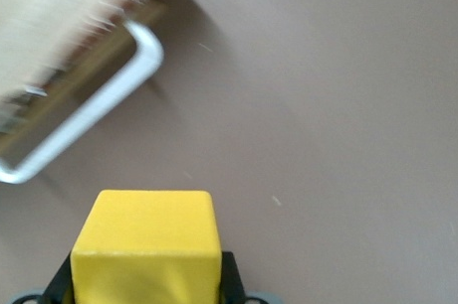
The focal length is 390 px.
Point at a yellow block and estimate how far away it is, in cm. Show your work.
Position in the image: (147, 249)
Edge pixels: (73, 280), (219, 280)
Size in pixels = 219 − 73 = 146 px
Physical size ≈ 5.0 cm
Depth = focal length × physical size ÷ size in pixels = 390 × 5.0 ÷ 146 = 13.4 cm
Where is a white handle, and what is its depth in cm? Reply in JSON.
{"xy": [147, 59], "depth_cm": 29.4}
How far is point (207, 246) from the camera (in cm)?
13.2
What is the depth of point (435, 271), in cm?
42.9
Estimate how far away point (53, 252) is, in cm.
46.8
